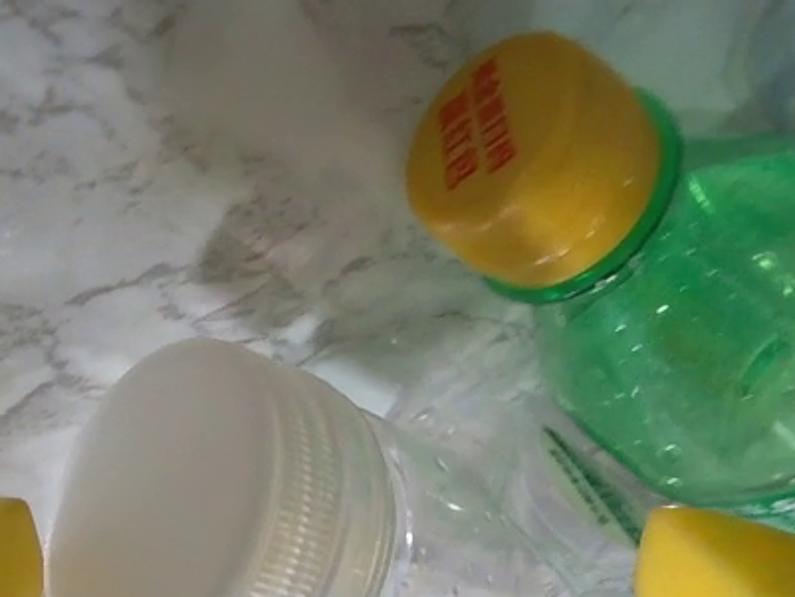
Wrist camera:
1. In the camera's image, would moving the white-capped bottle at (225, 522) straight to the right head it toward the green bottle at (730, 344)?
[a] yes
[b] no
[a] yes
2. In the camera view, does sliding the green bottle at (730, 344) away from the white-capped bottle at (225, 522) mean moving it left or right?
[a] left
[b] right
[b] right
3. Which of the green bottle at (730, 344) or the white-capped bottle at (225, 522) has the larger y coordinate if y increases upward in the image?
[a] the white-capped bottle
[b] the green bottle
[b] the green bottle
